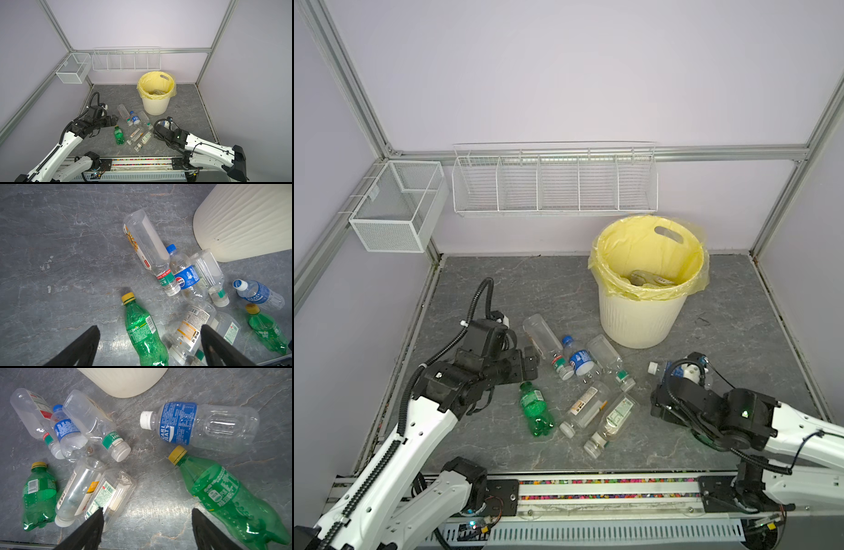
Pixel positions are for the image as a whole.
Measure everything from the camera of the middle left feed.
in-plane offset from the tool axis to the bottles at pixel <146, 244> ... 1 mm right; 40 mm up
the bottles at pixel <146, 244> forward offset from the gripper tips along the gripper's pointing direction ... 177 mm
